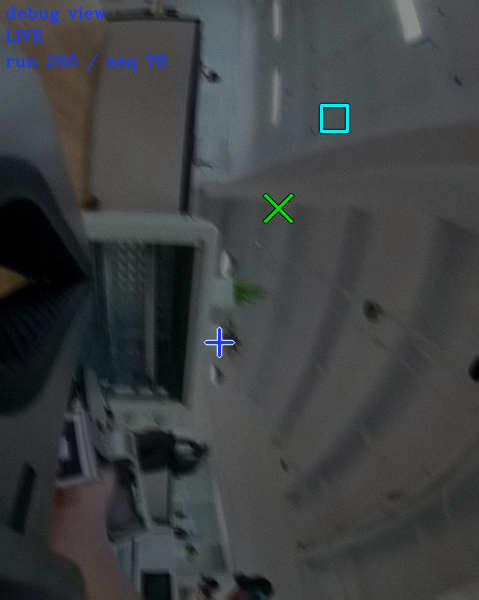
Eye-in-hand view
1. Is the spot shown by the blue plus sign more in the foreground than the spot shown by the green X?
yes
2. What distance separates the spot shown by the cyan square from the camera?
2.83 m
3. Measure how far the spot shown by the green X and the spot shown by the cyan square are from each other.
2.24 m
